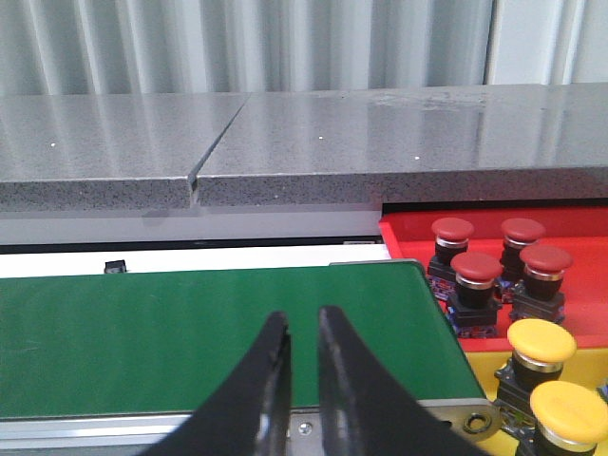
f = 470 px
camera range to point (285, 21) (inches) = 43
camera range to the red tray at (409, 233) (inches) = 22
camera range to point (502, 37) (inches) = 41
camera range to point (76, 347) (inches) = 12
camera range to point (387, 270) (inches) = 15
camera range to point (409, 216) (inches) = 22
